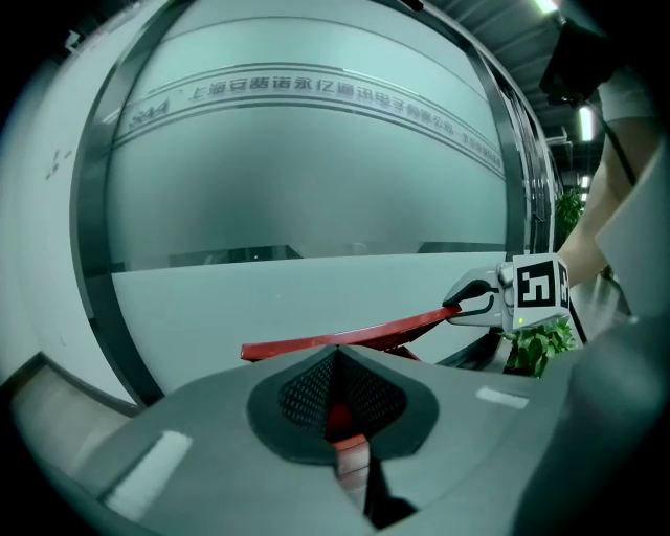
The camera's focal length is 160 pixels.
The spot at pixel (443, 241) — depth? Measure in centimetres.
=> ~54.1 centimeters.
does the camera sit more than 10 centimeters from the spot at pixel (306, 144)
=> Yep.
Determine the distance from the spot at pixel (465, 152) to the spot at pixel (352, 169). Measure in centimetres.
=> ~60.2 centimeters.
Need depth of the spot at pixel (455, 310) from the camera. Measure in centimetres.
=> ~24.3 centimeters.
100 centimeters: is the spot at pixel (341, 297) farther than that from the camera?
=> Nope.
Is the spot at pixel (194, 226) out past 70 centimeters from the camera?
=> Nope.
Which sits in front relative to the camera, the spot at pixel (465, 152) or the spot at pixel (352, 169)?
=> The spot at pixel (352, 169).
